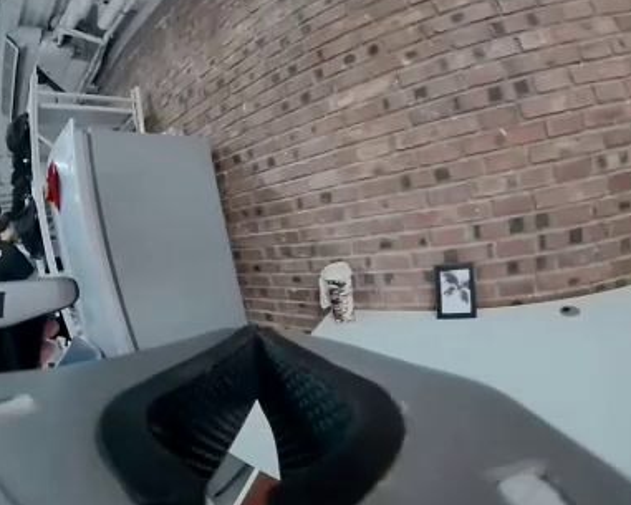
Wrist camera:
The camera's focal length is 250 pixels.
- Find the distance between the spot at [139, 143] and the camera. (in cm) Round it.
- Approximately 60cm.
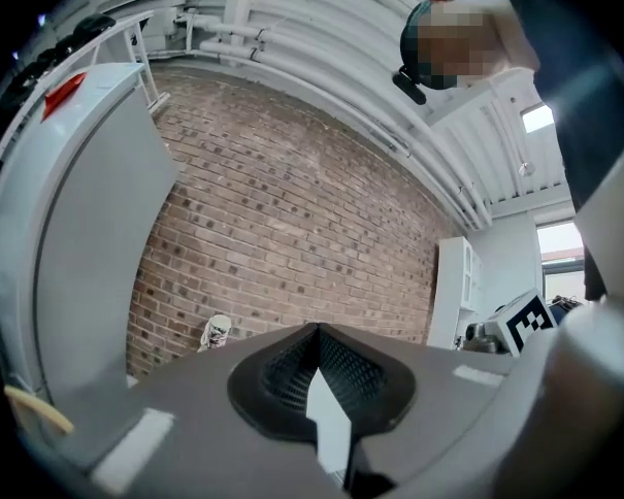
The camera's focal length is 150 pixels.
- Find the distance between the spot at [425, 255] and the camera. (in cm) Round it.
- Approximately 129cm.
